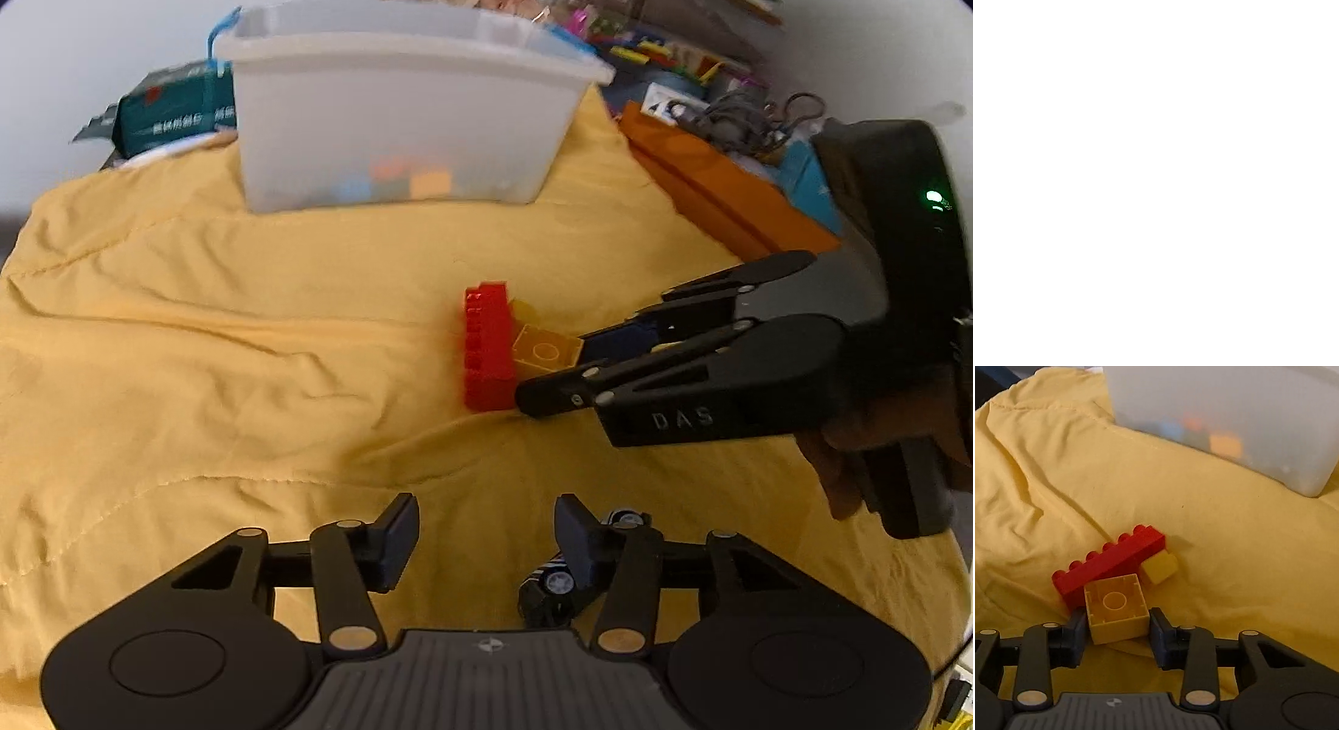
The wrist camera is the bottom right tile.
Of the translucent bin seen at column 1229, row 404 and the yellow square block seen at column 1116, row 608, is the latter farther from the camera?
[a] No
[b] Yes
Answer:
[a]
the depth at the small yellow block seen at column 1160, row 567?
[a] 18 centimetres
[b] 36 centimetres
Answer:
[a]
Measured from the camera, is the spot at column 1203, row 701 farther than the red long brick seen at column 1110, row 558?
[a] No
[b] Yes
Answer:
[a]
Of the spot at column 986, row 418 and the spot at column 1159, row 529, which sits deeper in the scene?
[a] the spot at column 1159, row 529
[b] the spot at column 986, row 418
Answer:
[b]
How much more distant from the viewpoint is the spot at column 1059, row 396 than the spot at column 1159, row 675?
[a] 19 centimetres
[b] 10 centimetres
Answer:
[a]
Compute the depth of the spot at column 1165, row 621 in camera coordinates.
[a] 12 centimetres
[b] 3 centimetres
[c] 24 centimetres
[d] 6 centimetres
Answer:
[a]
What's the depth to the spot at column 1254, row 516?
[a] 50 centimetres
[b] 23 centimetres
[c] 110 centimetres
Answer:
[b]
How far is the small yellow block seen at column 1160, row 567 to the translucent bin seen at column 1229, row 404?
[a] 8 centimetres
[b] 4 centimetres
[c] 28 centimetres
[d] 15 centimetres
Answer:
[d]
